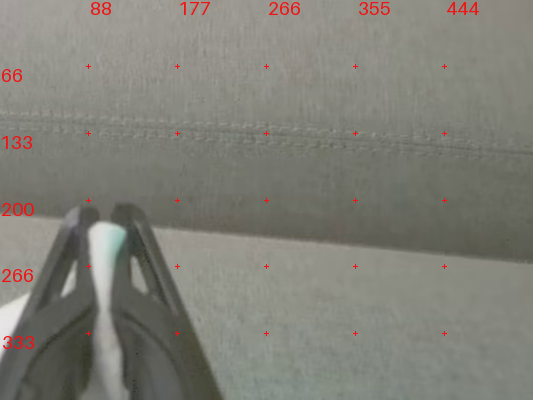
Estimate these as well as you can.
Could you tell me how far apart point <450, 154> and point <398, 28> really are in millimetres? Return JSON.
{"value_mm": 86}
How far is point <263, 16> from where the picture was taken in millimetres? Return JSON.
{"value_mm": 355}
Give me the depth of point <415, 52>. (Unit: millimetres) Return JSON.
{"value_mm": 356}
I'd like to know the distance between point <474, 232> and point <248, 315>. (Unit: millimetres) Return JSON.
{"value_mm": 194}
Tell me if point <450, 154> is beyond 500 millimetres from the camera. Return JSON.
{"value": false}
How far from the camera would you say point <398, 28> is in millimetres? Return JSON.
{"value_mm": 367}
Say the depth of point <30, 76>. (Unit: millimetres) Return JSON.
{"value_mm": 306}
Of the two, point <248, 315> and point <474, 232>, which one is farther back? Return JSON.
{"value": "point <474, 232>"}
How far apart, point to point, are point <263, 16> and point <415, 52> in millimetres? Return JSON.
{"value_mm": 87}
